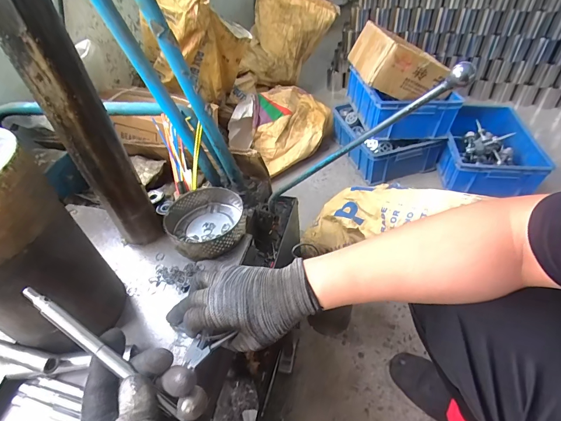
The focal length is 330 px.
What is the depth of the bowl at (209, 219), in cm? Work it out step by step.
Edges: (162, 223), (246, 223)
Physical size ≈ 13.8 cm
Size in pixels = 246 - 162 = 84 px
Distance = focal length * physical size / size in pixels = 330 * 13.8 / 84 = 54.2 cm
